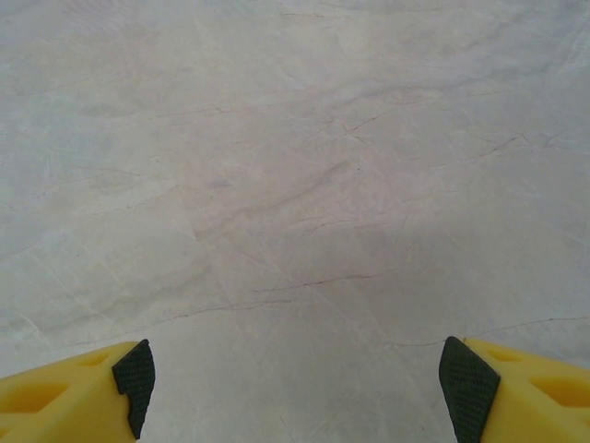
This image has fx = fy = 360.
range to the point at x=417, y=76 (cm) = 23.8
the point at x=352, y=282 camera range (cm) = 17.6
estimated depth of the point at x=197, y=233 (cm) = 20.0
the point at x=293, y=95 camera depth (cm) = 24.3
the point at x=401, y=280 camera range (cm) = 17.3
